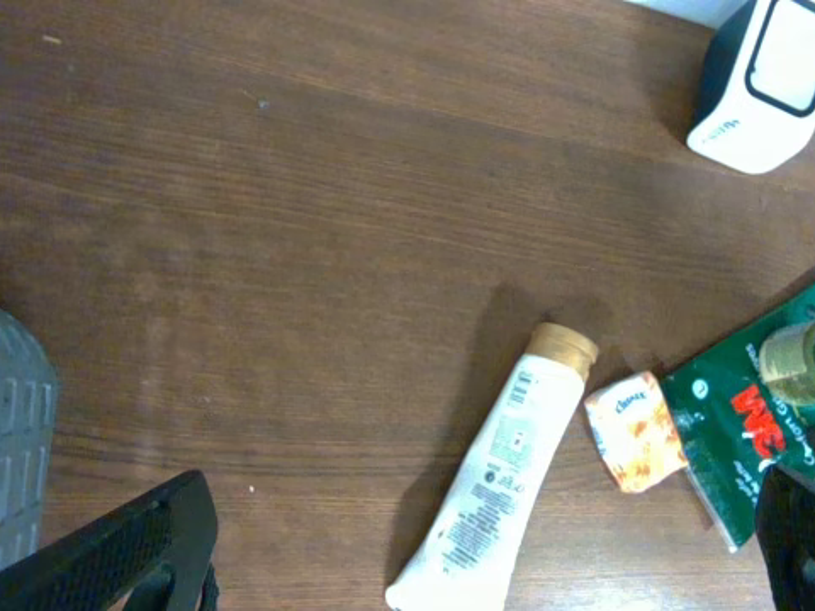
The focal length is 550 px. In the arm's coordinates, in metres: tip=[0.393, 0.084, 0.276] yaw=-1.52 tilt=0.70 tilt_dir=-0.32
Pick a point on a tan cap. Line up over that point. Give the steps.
Tan cap: pixel (561, 345)
Spot straight below the gripper: (358, 435)
Gap right in the image: about 0.126 m
Gap up in the image: about 0.061 m
Image right, in the arm's axes = (cos(yaw), sin(yaw)) = (cos(-1.52), sin(-1.52)) = (0.051, -0.999)
Image up, in the arm's axes = (-sin(yaw), cos(yaw)) = (0.999, 0.051)
Move = gap right * image right + gap up * image up = 0.126 * (0.051, -0.999) + 0.061 * (0.999, 0.051) = (0.067, -0.123) m
New position = tip + move = (0.393, 0.084) + (0.067, -0.123) = (0.460, -0.039) m
Length of the move = sqrt(0.067^2 + (-0.123)^2) = 0.140 m
Lined up before the move (within 0.02 m)? 0.140 >= 0.02, so no
